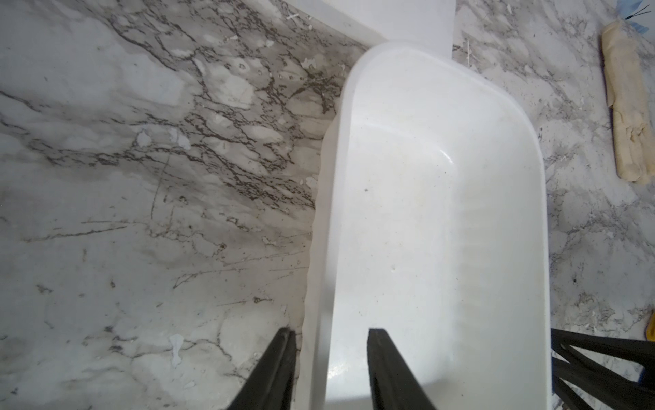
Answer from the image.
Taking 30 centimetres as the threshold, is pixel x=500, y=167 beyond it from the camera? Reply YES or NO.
NO.
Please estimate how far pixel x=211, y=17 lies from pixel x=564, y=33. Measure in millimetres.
473 millimetres
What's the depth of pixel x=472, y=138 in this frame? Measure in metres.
The depth is 0.178 metres.
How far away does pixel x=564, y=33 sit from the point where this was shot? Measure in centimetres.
33.4 centimetres.
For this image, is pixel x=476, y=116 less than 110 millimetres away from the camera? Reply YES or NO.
NO.
